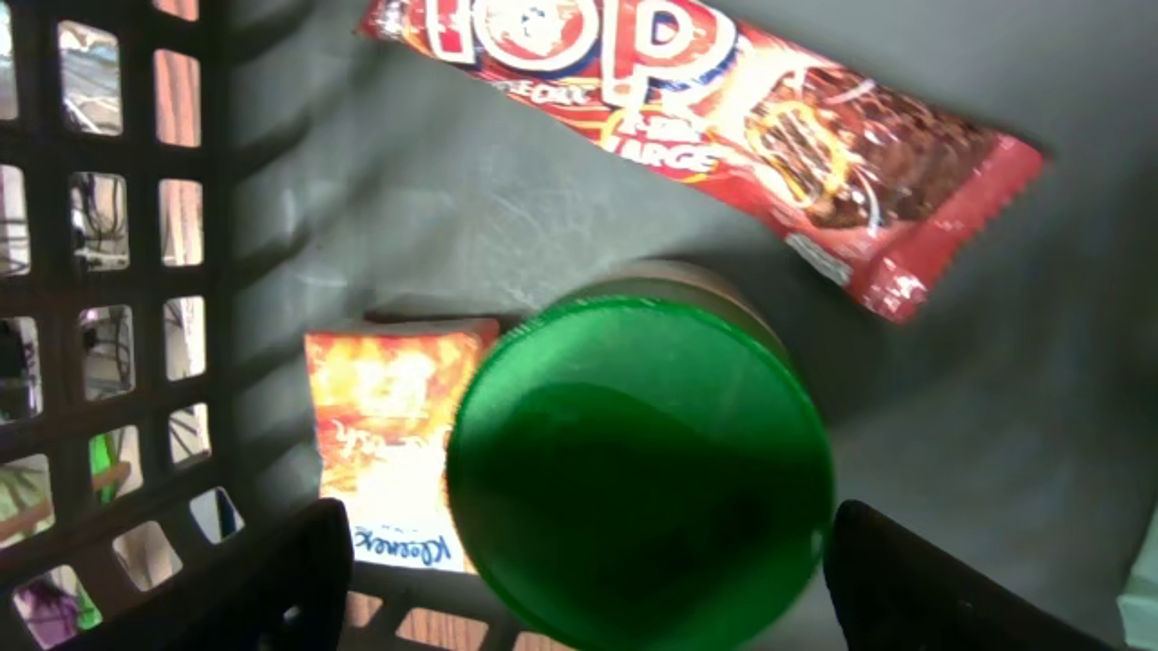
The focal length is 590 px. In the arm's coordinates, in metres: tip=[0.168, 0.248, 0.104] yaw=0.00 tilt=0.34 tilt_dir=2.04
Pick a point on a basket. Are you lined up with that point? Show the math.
Basket: pixel (109, 272)
Spot straight below the gripper: (576, 533)
Offset right in the picture ≈ -0.133 m
Offset up in the picture ≈ 0.036 m
Picture right, in the arm's axes = (cos(yaw), sin(yaw)) = (cos(0.00), sin(0.00)) = (1.000, 0.000)
Picture up, in the arm's axes = (-sin(yaw), cos(yaw)) = (0.000, 1.000)
Move = offset right × picture right + offset up × picture up = -0.133 × (1.000, 0.000) + 0.036 × (0.000, 1.000) = (-0.133, 0.036) m
Target = tip + move = (0.168, 0.248) + (-0.133, 0.036) = (0.035, 0.284) m
Distance to move = √((-0.133)² + 0.036²) = 0.138 m
Lined up (within 0.02 m)? 0.138 ≥ 0.02, so no
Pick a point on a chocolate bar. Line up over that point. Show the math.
Chocolate bar: pixel (724, 125)
Spot straight below the gripper: (576, 533)
Offset right in the picture ≈ 0.025 m
Offset up in the picture ≈ 0.074 m
Picture right, in the arm's axes = (cos(yaw), sin(yaw)) = (cos(0.00), sin(0.00)) = (1.000, 0.000)
Picture up, in the arm's axes = (-sin(yaw), cos(yaw)) = (0.000, 1.000)
Move = offset right × picture right + offset up × picture up = 0.025 × (1.000, 0.000) + 0.074 × (0.000, 1.000) = (0.025, 0.074) m
Target = tip + move = (0.168, 0.248) + (0.025, 0.074) = (0.193, 0.322) m
Distance to move = √(0.025² + 0.074²) = 0.078 m
Lined up to begin with (within 0.02 m)? 0.078 ≥ 0.02, so no
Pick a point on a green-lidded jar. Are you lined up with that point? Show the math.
Green-lidded jar: pixel (637, 483)
Spot straight below the gripper: (576, 533)
Offset right in the picture ≈ 0.010 m
Offset up in the picture ≈ 0.010 m
Picture right, in the arm's axes = (cos(yaw), sin(yaw)) = (cos(0.00), sin(0.00)) = (1.000, 0.000)
Picture up, in the arm's axes = (-sin(yaw), cos(yaw)) = (0.000, 1.000)
Move = offset right × picture right + offset up × picture up = 0.010 × (1.000, 0.000) + 0.010 × (0.000, 1.000) = (0.010, 0.010) m
Target = tip + move = (0.168, 0.248) + (0.010, 0.010) = (0.178, 0.258) m
Distance to move = √(0.010² + 0.010²) = 0.014 m
Lined up (within 0.02 m)? 0.014 < 0.02, so yes
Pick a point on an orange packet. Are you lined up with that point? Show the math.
Orange packet: pixel (389, 431)
Spot straight below the gripper: (576, 533)
Offset right in the picture ≈ -0.062 m
Offset up in the picture ≈ -0.007 m (measured parallel to the ground, though from here the point appears above the landing spot)
Picture right, in the arm's axes = (cos(yaw), sin(yaw)) = (cos(0.00), sin(0.00)) = (1.000, 0.000)
Picture up, in the arm's axes = (-sin(yaw), cos(yaw)) = (0.000, 1.000)
Move = offset right × picture right + offset up × picture up = -0.062 × (1.000, 0.000) + (-0.007) × (0.000, 1.000) = (-0.062, -0.007) m
Target = tip + move = (0.168, 0.248) + (-0.062, -0.007) = (0.106, 0.241) m
Distance to move = √((-0.062)² + (-0.007)²) = 0.062 m
Lined up (within 0.02 m)? 0.062 ≥ 0.02, so no
